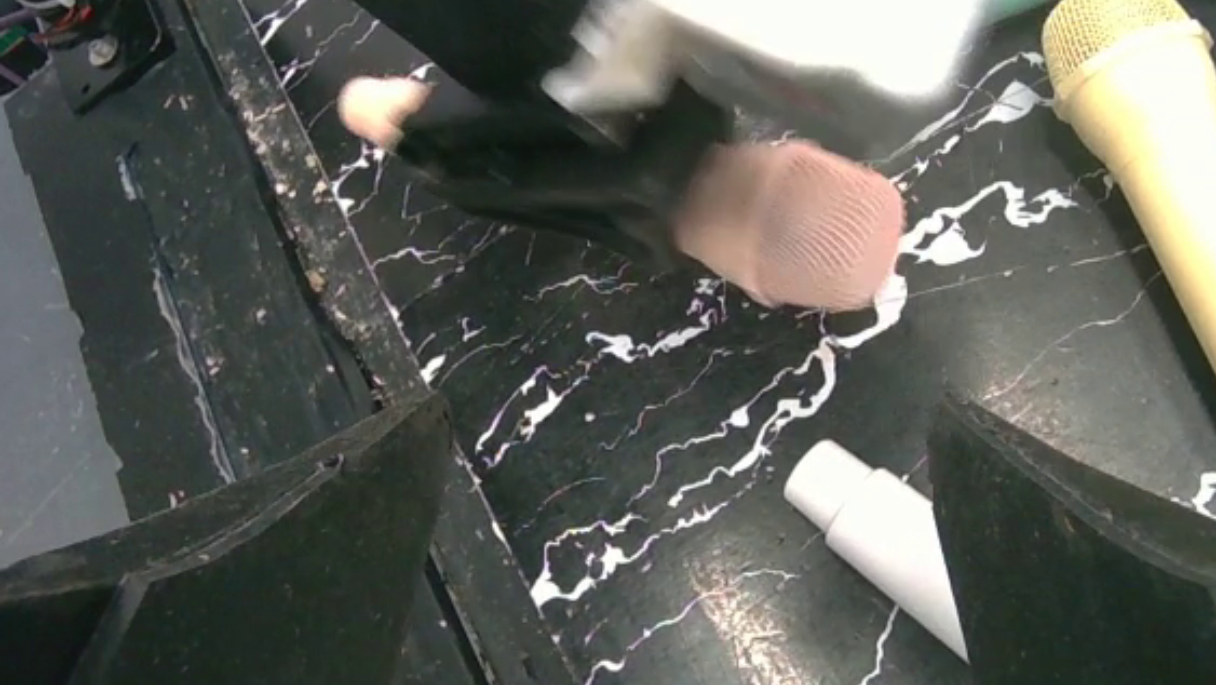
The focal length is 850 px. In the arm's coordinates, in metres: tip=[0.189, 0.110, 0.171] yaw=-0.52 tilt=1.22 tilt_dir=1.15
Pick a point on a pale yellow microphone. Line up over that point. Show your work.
Pale yellow microphone: at (1130, 65)
Going straight down, the gripper lands at: (807, 501)
Error right in the picture: about 0.112 m
Error up in the picture: about 0.125 m
Picture right, in the arm's axes = (cos(yaw), sin(yaw)) = (cos(-0.52), sin(-0.52)) = (0.868, -0.497)
Picture up, in the arm's axes = (-sin(yaw), cos(yaw)) = (0.497, 0.868)
Move = error right * picture right + error up * picture up = 0.112 * (0.868, -0.497) + 0.125 * (0.497, 0.868) = (0.159, 0.053) m
New position = tip + move = (0.189, 0.110) + (0.159, 0.053) = (0.348, 0.163) m
Distance to move = sqrt(0.159^2 + 0.053^2) = 0.168 m
Lined up already (within 0.02 m)? 0.168 >= 0.02, so no
